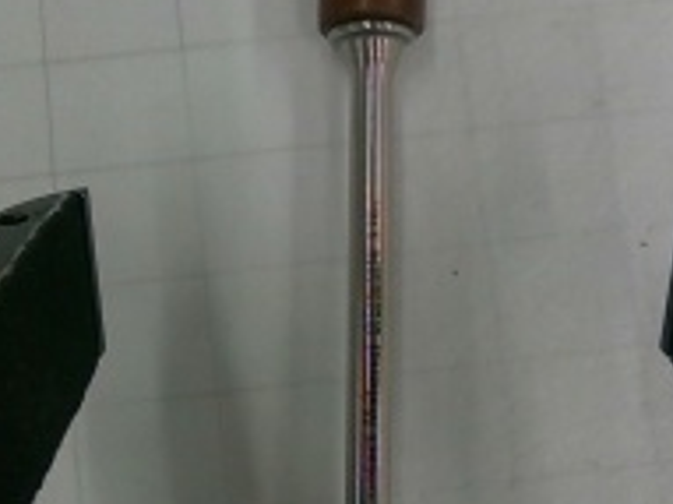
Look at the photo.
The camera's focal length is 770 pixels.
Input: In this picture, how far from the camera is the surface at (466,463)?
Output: About 12.9 centimetres.
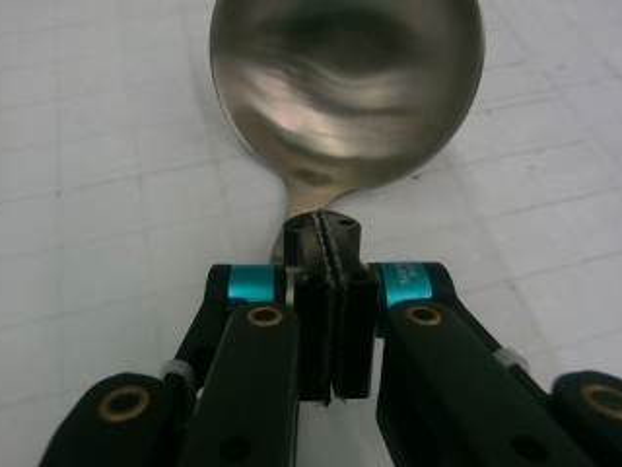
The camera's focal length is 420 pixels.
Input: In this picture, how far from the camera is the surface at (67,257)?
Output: About 11.0 centimetres.
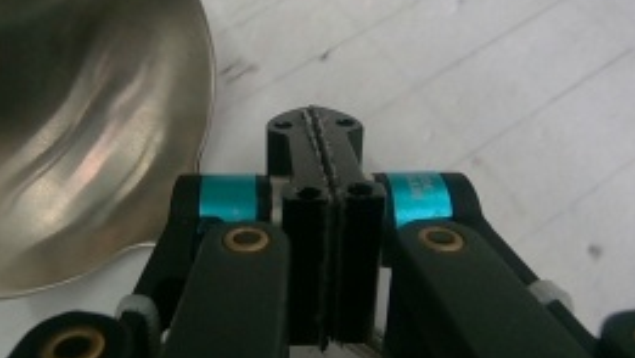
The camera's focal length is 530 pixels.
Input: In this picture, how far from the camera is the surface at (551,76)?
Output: About 12.5 centimetres.
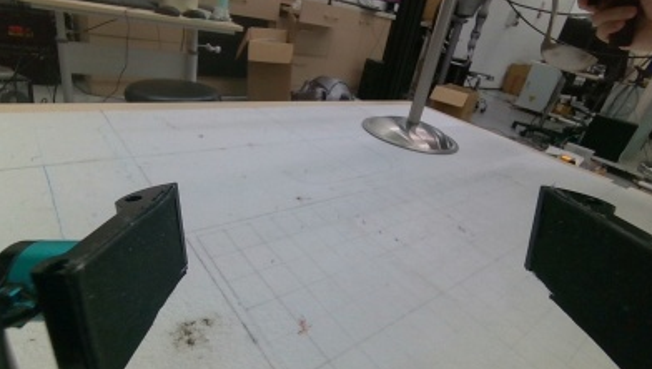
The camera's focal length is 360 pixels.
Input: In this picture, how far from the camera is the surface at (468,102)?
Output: About 297.5 centimetres.
